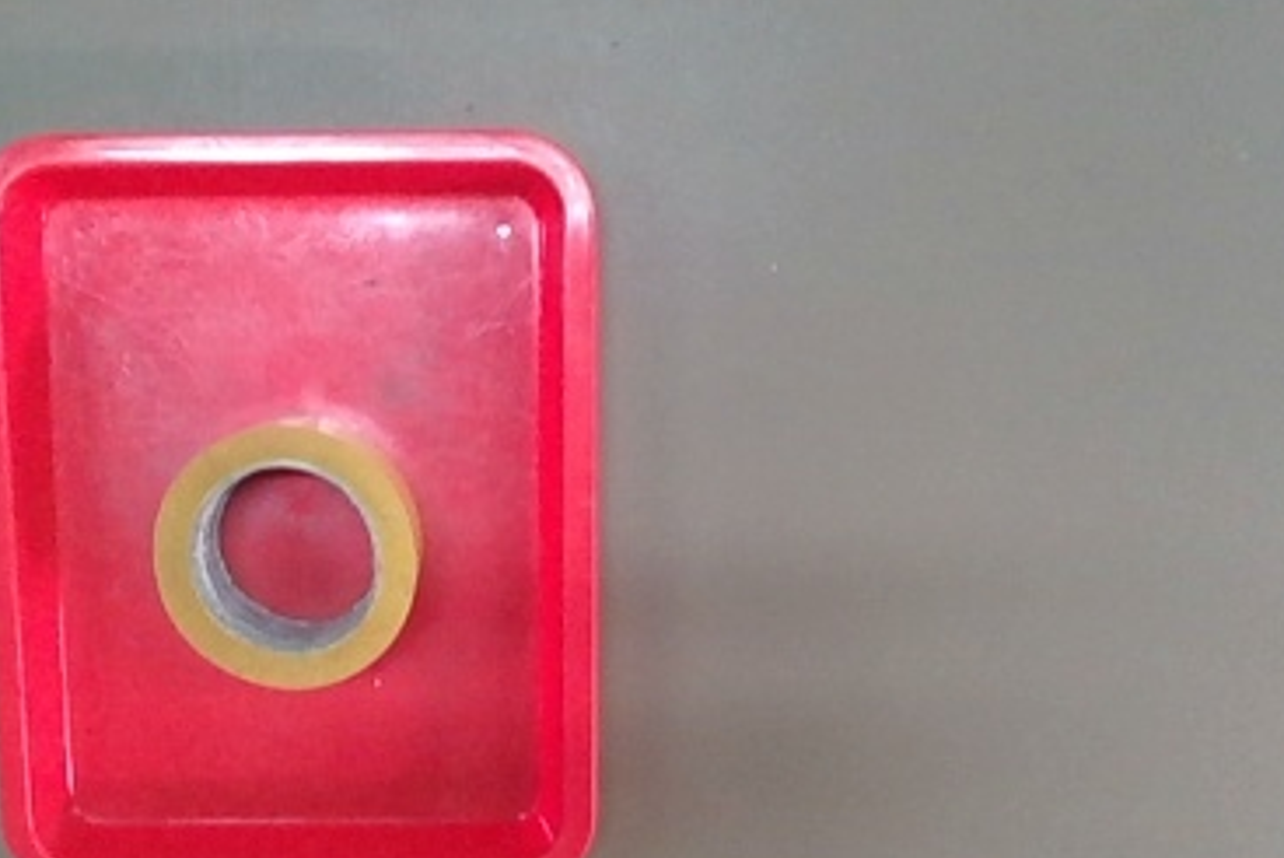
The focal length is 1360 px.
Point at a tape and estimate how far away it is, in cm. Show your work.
Pixel: (292, 653)
Edge pixels: (286, 421), (286, 688)
Apparent size = 688 − 421 = 267 px
True size ≈ 11.2 cm
Depth = focal length × true size ÷ apparent size = 1360 × 11.2 ÷ 267 = 57.0 cm
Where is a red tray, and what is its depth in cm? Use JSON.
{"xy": [173, 292], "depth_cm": 60.0}
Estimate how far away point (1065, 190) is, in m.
0.59
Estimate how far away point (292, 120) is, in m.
0.59
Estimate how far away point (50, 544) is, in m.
0.61
